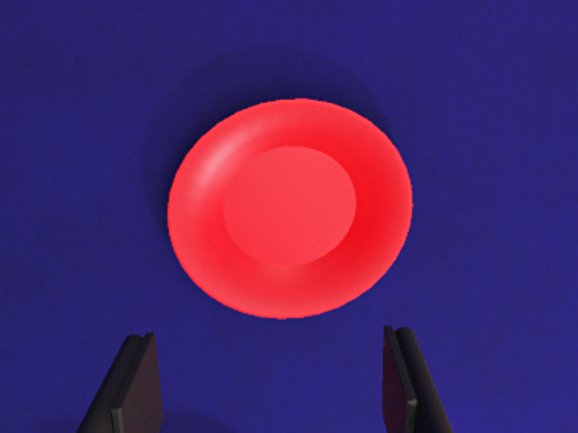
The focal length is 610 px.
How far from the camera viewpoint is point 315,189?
0.394 meters

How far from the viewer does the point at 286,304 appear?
420 mm

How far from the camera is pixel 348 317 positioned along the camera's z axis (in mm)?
449

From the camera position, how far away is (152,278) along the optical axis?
416 mm

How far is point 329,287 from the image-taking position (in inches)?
16.51

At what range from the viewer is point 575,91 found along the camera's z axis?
0.387m

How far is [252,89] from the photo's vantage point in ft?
1.195

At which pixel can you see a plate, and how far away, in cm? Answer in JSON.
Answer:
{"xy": [289, 209], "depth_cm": 39.9}

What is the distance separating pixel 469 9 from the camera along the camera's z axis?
0.356m
